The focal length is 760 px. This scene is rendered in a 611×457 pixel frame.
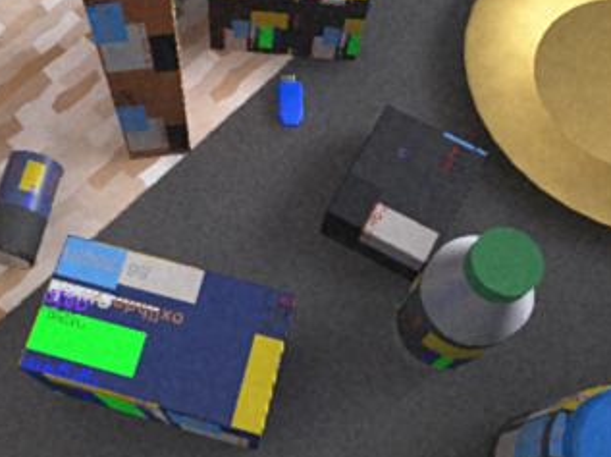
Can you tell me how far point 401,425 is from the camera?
16.62 inches

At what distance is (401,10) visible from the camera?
1.701 ft

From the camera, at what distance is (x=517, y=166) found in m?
0.462

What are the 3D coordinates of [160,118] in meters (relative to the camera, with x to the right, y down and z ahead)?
(-0.081, -0.062, 0.417)

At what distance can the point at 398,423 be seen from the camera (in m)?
0.422

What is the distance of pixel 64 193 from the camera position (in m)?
0.449

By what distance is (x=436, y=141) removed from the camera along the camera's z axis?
0.444 m

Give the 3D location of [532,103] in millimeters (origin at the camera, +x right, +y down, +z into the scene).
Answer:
(144, -80, 493)

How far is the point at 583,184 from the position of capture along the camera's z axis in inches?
18.42

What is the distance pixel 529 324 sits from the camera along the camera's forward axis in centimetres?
44.8

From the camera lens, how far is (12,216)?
1.334ft
